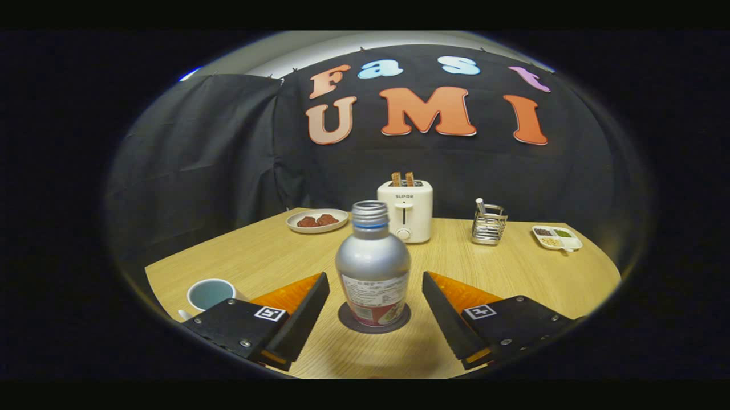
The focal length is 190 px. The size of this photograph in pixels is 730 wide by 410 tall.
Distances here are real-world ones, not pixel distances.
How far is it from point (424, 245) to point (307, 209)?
692 millimetres

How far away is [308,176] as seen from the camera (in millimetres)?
969

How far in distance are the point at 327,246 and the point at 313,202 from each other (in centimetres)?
61.1

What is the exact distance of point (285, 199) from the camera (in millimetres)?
992

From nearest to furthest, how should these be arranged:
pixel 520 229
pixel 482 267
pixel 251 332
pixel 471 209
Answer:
1. pixel 251 332
2. pixel 482 267
3. pixel 520 229
4. pixel 471 209

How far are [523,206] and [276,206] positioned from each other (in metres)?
1.22

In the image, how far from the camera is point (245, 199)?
0.81 meters

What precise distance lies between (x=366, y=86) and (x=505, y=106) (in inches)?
23.45

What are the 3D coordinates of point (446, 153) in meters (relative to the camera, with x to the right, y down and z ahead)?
(0.291, -0.260, 0.640)

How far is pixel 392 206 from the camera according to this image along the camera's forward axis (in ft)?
1.44

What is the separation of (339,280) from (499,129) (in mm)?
771

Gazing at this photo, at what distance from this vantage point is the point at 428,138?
2.121 feet

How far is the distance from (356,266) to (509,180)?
2.352 ft

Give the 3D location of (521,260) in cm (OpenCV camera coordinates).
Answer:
(34.7, 12.6, 30.9)

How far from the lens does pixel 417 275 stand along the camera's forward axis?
32.6 centimetres

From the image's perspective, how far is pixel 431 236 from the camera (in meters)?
0.51

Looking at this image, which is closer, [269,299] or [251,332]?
[251,332]

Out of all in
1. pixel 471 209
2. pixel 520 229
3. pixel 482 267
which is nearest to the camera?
pixel 482 267

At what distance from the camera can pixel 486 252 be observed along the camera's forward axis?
376 mm

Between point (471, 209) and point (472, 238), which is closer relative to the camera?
point (472, 238)

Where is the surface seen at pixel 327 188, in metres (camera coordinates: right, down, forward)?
(-0.224, -0.141, 0.943)

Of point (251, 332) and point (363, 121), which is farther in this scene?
point (363, 121)

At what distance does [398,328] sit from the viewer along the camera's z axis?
7.69 inches
